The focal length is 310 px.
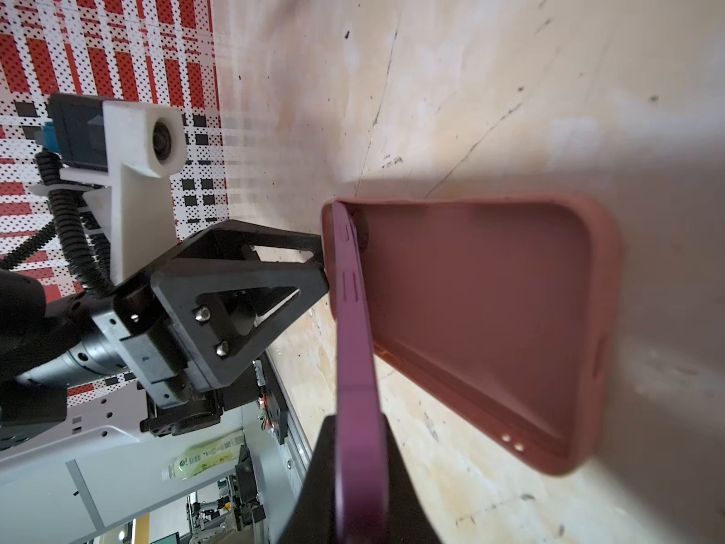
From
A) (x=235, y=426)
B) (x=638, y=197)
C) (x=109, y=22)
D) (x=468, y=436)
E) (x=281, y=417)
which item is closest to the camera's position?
(x=638, y=197)

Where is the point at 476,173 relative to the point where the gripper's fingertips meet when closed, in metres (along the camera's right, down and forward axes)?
(0.039, -0.078, 0.003)

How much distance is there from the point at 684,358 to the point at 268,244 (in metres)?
0.19

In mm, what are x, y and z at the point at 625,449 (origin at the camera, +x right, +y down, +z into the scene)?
(65, 41, 77)

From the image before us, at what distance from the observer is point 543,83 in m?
0.08

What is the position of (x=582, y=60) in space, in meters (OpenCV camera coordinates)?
(0.050, -0.046, 0.070)

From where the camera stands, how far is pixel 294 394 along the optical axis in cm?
35.1

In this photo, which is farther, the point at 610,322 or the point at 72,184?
the point at 72,184

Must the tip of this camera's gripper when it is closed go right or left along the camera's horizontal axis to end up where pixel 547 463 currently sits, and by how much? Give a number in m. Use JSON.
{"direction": "right", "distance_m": 0.055}

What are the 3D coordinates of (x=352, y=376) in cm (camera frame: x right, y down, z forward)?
(-0.2, 2.2, 7.0)

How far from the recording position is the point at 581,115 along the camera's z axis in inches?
2.82

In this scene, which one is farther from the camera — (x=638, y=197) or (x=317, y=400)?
(x=317, y=400)

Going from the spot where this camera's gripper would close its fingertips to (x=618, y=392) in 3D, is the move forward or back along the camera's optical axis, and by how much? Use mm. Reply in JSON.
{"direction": "back", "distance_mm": 20}

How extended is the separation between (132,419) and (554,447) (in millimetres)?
423

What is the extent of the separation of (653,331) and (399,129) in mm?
103

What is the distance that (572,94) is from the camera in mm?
73

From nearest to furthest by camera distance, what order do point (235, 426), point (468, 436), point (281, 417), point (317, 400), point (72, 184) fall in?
point (468, 436)
point (72, 184)
point (317, 400)
point (281, 417)
point (235, 426)

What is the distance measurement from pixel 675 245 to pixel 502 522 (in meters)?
0.11

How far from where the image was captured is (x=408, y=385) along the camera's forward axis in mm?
153

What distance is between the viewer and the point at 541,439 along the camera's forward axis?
0.301 feet

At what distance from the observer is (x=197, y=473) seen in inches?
33.74

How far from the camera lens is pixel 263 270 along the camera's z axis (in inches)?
6.02

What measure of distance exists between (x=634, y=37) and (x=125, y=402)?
1.577ft

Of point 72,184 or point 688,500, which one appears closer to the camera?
point 688,500

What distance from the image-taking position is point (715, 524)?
0.07 metres

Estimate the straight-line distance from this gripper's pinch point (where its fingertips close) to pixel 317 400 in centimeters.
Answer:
20.1
